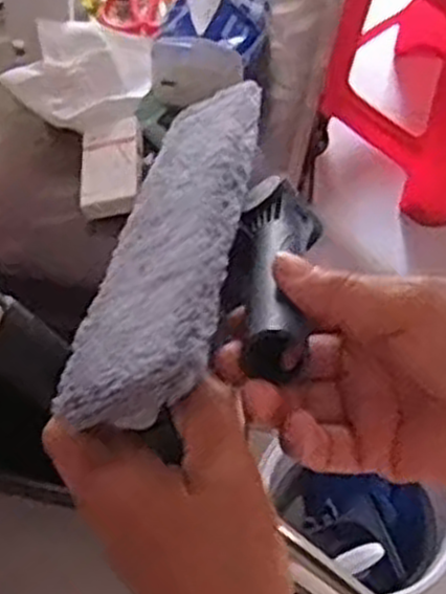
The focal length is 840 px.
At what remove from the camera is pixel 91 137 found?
79.9 cm

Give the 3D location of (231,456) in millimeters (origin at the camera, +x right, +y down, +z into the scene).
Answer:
(3, 52, 273)

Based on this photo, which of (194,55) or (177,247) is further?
(194,55)

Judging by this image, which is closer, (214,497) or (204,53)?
(214,497)

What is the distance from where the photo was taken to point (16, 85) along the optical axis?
793 millimetres

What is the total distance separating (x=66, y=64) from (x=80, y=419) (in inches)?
24.19

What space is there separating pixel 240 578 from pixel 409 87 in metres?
1.78

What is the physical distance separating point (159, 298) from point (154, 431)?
0.165 ft

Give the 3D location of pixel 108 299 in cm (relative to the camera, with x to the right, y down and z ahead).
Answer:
(-4.5, 0.1, 32.7)

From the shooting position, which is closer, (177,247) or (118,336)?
(118,336)

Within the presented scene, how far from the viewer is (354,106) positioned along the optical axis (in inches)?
65.78

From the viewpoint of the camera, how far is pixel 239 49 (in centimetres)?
80.0

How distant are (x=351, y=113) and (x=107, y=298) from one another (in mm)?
1431

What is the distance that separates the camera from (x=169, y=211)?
378 mm

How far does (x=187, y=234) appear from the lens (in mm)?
342

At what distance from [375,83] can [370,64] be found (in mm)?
43

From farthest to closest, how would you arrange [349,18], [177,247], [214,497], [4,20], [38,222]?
[349,18], [4,20], [38,222], [177,247], [214,497]

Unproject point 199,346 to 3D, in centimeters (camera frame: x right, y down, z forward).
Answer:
(-0.8, 1.6, 27.3)

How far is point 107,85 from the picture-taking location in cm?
85.5

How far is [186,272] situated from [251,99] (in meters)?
0.18

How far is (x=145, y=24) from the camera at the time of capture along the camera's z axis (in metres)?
0.91

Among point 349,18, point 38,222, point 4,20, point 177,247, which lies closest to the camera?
point 177,247

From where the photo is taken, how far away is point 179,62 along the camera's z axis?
805 mm
